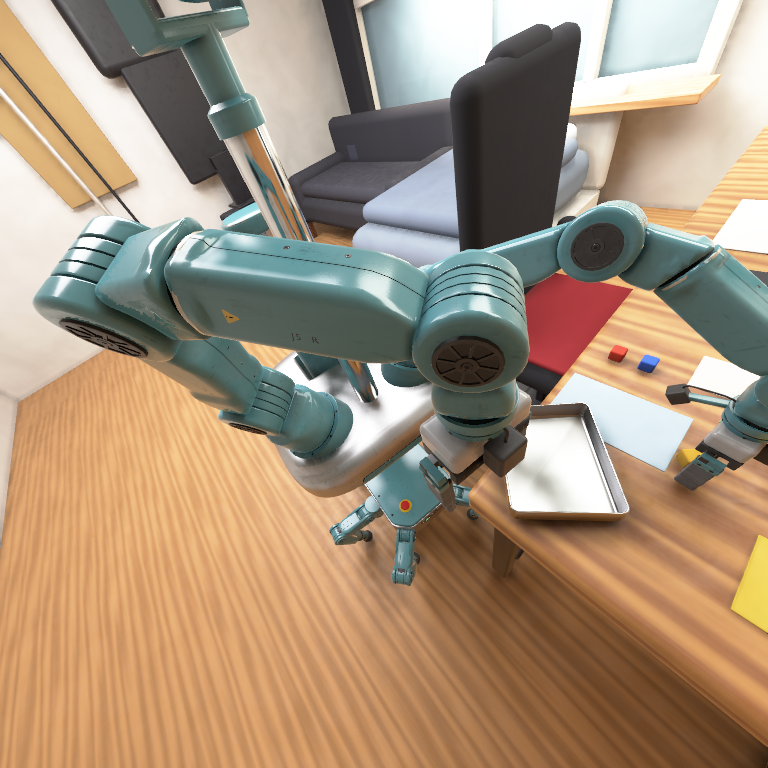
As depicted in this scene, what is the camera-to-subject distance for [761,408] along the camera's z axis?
386 millimetres

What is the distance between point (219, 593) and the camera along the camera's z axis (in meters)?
1.350

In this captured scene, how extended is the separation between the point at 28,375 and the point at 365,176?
376.9 centimetres

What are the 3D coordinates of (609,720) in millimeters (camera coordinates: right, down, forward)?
(642, 957, 862)

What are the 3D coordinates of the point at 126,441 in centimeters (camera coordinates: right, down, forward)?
(-185.2, 41.4, 217.8)

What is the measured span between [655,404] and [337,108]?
4.779 meters

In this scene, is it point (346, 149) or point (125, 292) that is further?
point (346, 149)

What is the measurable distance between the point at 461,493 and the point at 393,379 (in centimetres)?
65.9

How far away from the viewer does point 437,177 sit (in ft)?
6.952

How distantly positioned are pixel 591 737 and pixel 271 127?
16.260 ft

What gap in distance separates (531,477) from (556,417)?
0.153m

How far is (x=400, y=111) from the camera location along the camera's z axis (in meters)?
2.636

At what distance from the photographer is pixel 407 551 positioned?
1.055 m

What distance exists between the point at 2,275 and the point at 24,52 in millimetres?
1644

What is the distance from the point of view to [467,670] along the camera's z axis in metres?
0.998

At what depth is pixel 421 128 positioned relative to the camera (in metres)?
2.577

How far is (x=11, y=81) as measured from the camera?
85.72 inches

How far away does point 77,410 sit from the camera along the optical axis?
2604 millimetres

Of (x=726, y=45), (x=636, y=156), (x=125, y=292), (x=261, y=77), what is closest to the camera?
(x=125, y=292)

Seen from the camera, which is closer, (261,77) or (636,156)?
(636,156)

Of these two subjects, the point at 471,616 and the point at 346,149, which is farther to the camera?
the point at 346,149

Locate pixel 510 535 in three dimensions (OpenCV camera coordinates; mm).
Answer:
(237, 284, 567)

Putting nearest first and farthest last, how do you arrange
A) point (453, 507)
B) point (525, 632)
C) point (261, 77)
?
point (453, 507), point (525, 632), point (261, 77)
